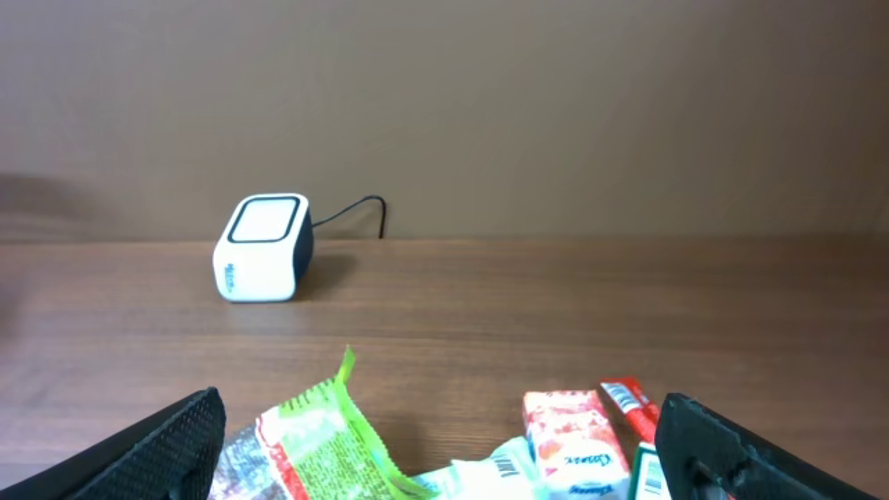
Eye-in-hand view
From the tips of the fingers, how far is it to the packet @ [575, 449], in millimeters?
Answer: 202
